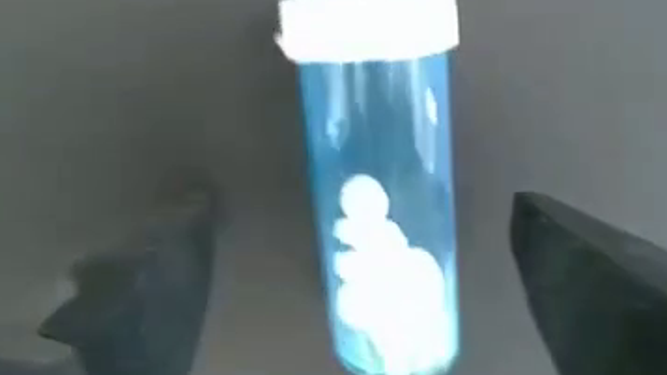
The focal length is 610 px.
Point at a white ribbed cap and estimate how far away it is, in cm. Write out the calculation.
Position in the image: (380, 23)
Opposite edges: (278, 32), (457, 16)
Apparent size = sqrt((457 - 278)**2 + (32 - 16)**2) = 180 px
Actual size ~ 2.7 cm
Depth = focal length * actual size / apparent size = 610 * 2.7 / 180 = 9.2 cm
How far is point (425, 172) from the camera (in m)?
0.092
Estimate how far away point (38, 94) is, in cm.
11.1
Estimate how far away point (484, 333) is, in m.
0.132
